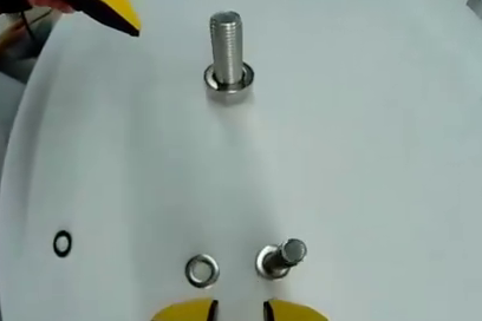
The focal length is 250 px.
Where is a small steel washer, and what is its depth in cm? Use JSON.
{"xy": [201, 260], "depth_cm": 13.7}
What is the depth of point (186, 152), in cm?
16.2
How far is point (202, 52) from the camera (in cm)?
20.0
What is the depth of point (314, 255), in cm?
13.6
